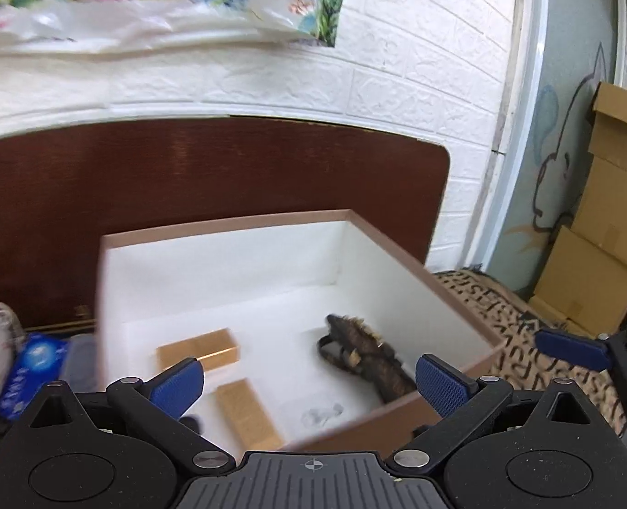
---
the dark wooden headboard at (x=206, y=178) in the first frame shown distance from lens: 13.5 in.
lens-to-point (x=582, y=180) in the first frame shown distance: 39.0 in.
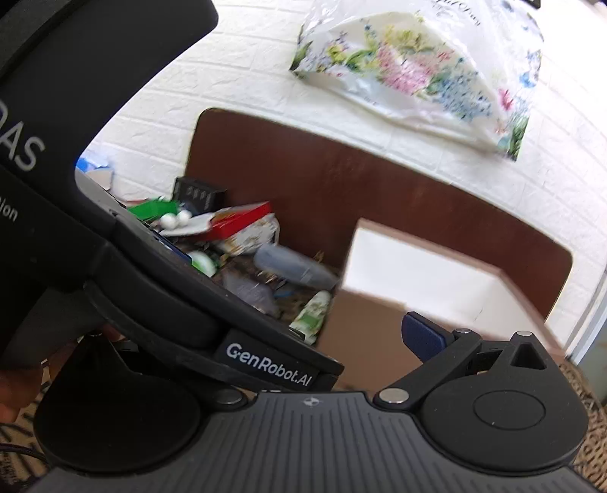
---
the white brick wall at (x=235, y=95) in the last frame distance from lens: 19.2 in.
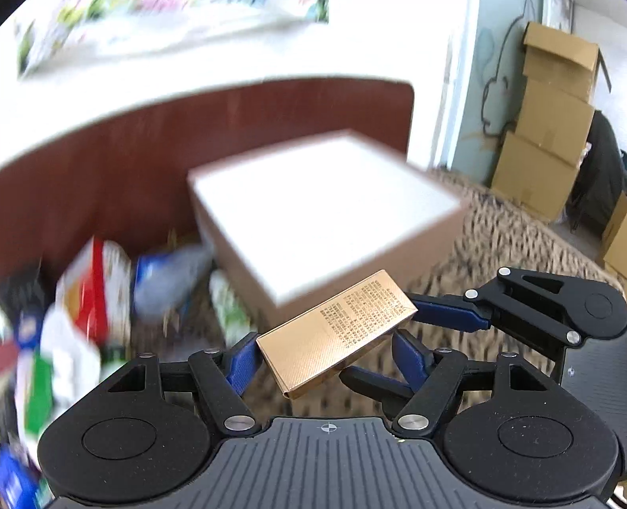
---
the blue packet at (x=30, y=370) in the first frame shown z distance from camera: 9.3 in.
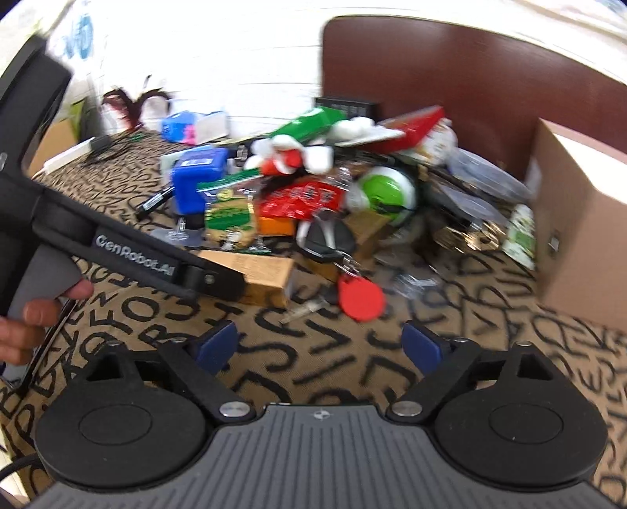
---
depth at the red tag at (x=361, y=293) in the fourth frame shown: 8.2 in.
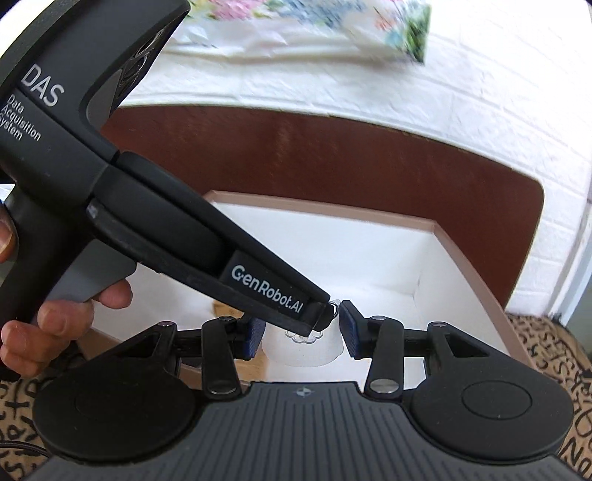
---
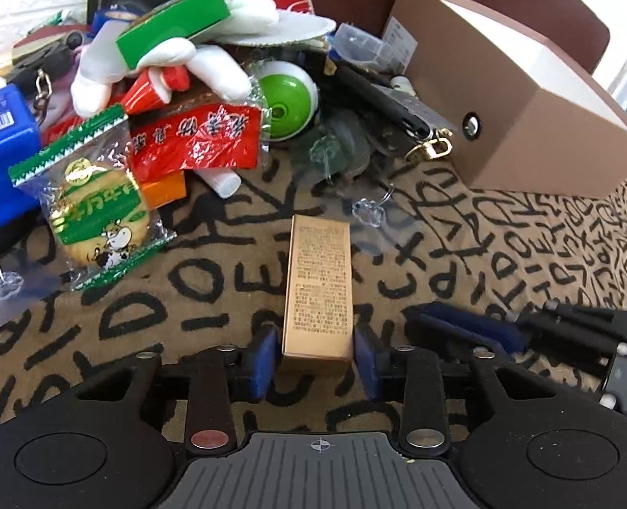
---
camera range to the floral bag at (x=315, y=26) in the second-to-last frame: 10.5 in.
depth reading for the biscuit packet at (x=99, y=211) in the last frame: 5.9 in.
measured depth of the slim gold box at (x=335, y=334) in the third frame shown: 4.9 in.
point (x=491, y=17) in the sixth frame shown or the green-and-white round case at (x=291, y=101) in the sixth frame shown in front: The green-and-white round case at (x=291, y=101) in the sixth frame shown.
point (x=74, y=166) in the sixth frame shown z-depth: 5.4 in.
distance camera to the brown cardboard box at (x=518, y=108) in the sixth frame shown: 9.3 in.
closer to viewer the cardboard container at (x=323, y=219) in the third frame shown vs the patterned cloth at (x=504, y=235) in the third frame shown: The cardboard container.
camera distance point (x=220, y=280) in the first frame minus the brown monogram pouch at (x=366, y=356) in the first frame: 2.9 in.
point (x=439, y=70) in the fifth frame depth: 11.8 in.
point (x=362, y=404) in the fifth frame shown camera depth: 2.0 in.
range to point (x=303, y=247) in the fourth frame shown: 8.5 in.
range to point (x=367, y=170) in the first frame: 17.3 in.
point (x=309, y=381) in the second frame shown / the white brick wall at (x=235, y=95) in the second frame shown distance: 21.6 in.
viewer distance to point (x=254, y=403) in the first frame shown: 10.9 in.
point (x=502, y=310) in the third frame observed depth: 4.7 in.
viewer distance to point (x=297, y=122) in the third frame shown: 17.7 in.
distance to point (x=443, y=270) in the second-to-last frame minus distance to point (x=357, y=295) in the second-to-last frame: -3.2 in.
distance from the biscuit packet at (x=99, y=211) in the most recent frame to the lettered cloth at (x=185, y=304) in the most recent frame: 2.4 in.
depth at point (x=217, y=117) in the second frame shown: 19.5 in.
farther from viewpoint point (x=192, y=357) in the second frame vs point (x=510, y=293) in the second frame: Point (x=510, y=293) in the second frame.
